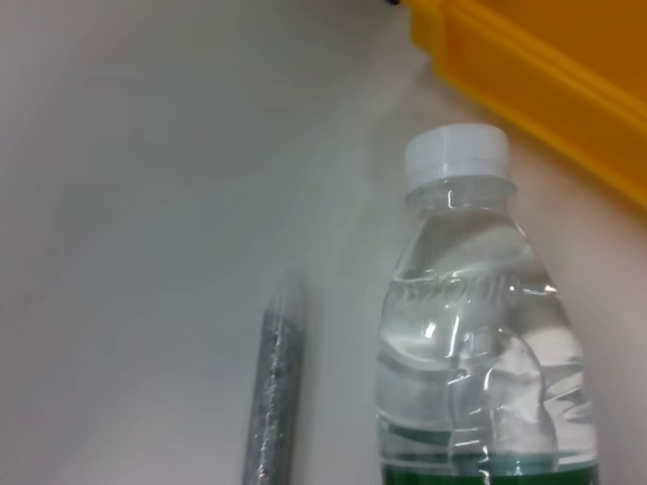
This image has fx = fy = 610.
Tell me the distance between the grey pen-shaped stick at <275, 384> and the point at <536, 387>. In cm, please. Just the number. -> 9
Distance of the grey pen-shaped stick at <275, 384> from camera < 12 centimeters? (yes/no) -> no
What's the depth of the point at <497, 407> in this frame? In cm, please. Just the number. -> 15
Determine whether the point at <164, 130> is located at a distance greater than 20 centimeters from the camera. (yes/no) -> yes
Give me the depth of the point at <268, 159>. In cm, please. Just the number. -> 23
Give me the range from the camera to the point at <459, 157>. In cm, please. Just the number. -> 18
